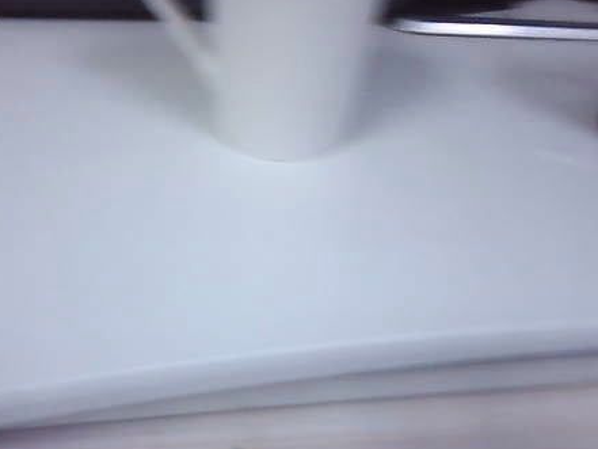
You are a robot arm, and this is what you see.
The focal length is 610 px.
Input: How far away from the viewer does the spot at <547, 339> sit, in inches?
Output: Roughly 9.0 in
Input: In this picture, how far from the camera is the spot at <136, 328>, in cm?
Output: Roughly 21.0 cm
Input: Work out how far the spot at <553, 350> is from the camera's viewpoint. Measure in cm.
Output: Roughly 22.7 cm
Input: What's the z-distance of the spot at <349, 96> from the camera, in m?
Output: Roughly 0.300 m
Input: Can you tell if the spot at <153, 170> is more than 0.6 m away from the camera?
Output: No
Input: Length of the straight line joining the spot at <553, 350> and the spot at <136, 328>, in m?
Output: Roughly 0.151 m
